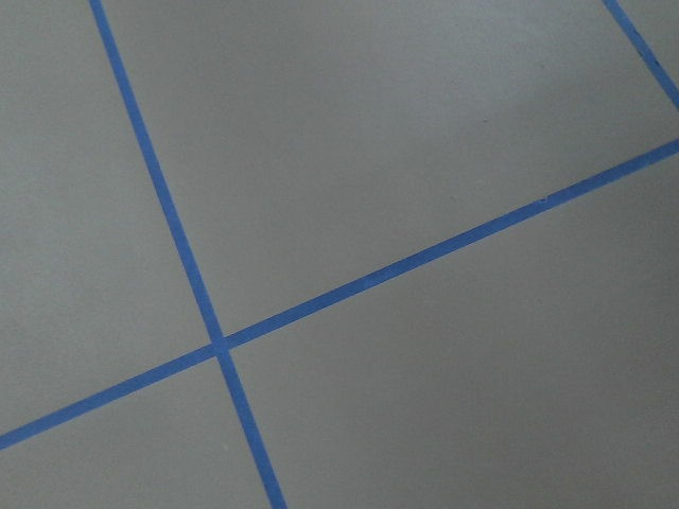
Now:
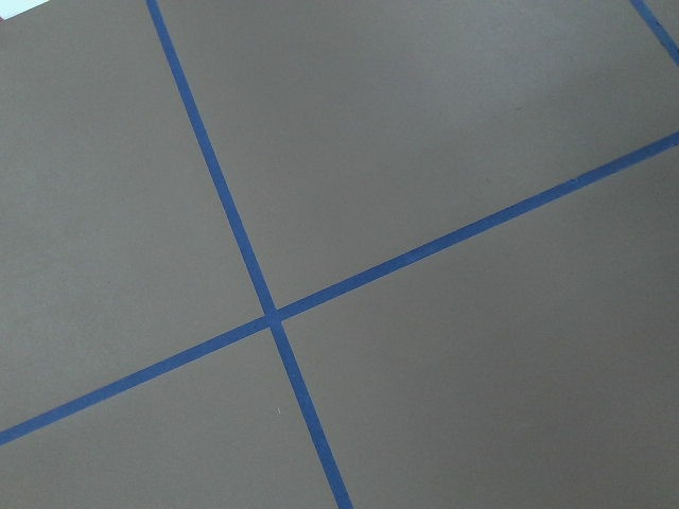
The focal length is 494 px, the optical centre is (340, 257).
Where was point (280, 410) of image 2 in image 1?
[227, 447]
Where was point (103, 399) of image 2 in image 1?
[36, 433]
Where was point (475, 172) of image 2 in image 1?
[440, 189]
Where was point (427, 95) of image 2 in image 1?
[390, 104]
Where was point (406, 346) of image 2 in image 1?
[363, 377]
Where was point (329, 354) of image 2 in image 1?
[280, 386]
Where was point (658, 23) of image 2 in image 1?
[635, 31]
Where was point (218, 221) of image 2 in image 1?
[162, 238]
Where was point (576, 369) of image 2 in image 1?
[540, 404]
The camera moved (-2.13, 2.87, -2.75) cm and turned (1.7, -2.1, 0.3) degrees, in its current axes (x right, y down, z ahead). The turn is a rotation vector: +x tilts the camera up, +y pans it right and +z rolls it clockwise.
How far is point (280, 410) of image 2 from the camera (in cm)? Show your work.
Match in image 1: (227, 447)
Lens distortion: small
Without the rotation = (227, 447) rotated by (-1.7, 2.1, -0.3) degrees = (246, 463)
Disparity in y = 463 - 410 = 53 px
Pixels from centre = 463 - 257 = 206 px
Depth = (focal length * move down - pixels from centre * move ahead) / disparity = (494 * 2.87 - 206 * (-2.75)) / 53 = (1417.78 - (-566.5)) / 53 = 1984.28 / 53 = 37.4 cm
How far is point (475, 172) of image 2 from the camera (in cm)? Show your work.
Match in image 1: (440, 189)
Lens distortion: small
Without the rotation = (440, 189) rotated by (-1.7, 2.1, -0.3) degrees = (458, 203)
Disparity in y = 203 - 172 = 31 px
Pixels from centre = 203 - 257 = -54 px
Depth = (focal length * move down - pixels from centre * move ahead) / disparity = (494 * 2.87 - (-54) * (-2.75)) / 31 = (1417.78 - 148.5) / 31 = 1269.28 / 31 = 40.9 cm
